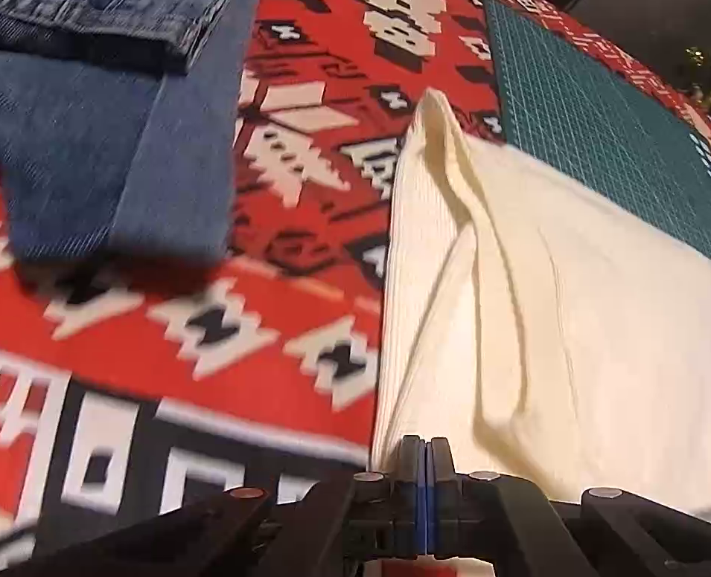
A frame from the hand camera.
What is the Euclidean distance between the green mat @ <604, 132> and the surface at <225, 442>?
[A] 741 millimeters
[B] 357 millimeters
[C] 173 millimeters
B
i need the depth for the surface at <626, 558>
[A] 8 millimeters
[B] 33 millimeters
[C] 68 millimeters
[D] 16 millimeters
C
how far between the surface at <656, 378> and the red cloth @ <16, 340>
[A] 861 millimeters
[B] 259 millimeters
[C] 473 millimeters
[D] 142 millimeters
B
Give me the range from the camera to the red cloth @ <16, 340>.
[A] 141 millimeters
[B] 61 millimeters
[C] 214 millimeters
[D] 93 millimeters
A
